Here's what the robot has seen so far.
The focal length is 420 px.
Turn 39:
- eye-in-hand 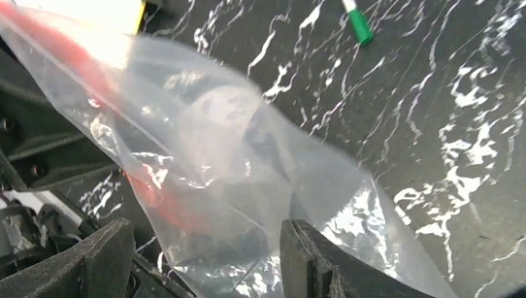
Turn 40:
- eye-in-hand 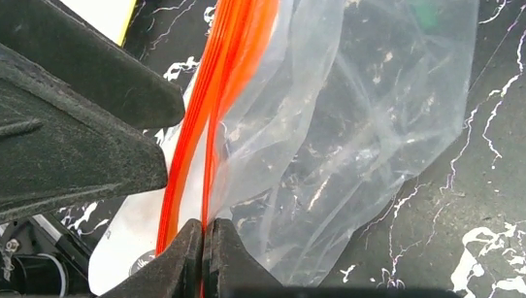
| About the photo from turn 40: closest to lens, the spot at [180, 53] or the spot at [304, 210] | The spot at [304, 210]. |
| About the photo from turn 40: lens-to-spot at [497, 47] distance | 34.1 cm. |
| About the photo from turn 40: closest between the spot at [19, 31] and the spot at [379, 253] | The spot at [19, 31]. |
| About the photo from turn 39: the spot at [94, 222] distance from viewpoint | 52.4 cm. |
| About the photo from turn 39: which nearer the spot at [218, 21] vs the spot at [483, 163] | The spot at [483, 163]. |
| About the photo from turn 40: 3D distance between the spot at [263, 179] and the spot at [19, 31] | 25.4 cm. |
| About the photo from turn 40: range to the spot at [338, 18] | 38.6 cm. |
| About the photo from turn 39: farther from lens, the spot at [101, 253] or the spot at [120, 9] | The spot at [120, 9]. |
